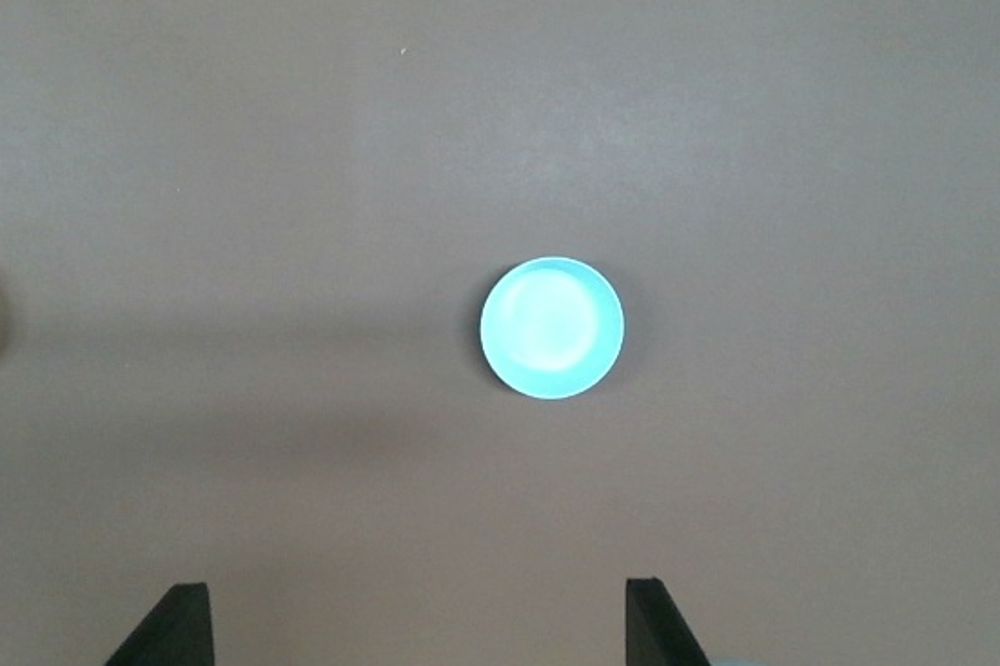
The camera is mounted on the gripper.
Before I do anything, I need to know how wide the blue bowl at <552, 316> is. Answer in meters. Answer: Around 0.120 meters.
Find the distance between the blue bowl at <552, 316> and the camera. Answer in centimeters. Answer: Around 61.8 centimeters.
